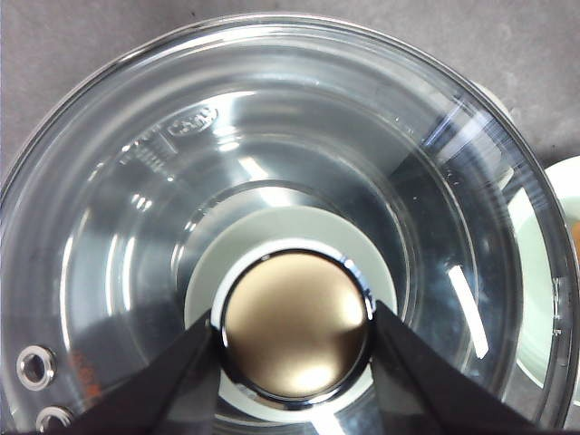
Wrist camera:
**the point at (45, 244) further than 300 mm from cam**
nope

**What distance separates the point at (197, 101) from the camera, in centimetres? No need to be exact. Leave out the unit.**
20

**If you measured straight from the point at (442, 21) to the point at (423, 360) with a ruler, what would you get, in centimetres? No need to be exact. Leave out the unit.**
35

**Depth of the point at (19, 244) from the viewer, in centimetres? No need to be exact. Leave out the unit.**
17

